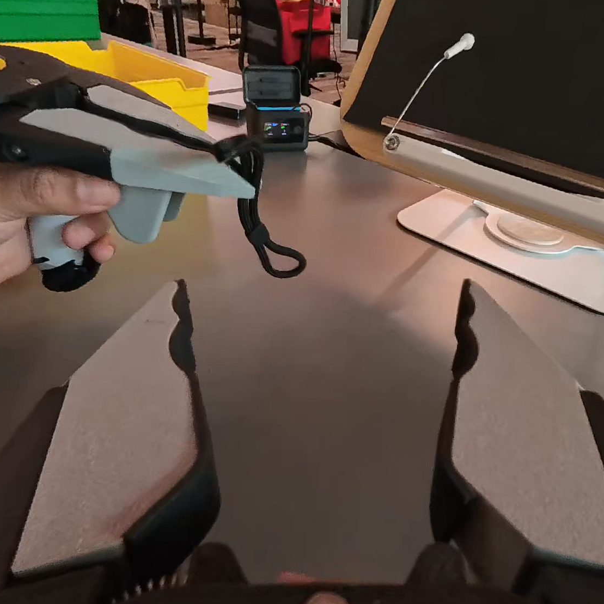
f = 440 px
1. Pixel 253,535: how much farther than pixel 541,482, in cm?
by 12 cm
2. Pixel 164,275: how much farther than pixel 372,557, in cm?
by 16 cm
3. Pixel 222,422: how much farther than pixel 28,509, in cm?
by 17 cm
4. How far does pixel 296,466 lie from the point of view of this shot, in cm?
Approximately 22 cm.
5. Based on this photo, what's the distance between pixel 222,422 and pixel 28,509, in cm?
Roughly 17 cm in a straight line.
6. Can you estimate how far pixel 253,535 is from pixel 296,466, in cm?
Estimated: 4 cm.
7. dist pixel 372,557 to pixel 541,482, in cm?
~14 cm
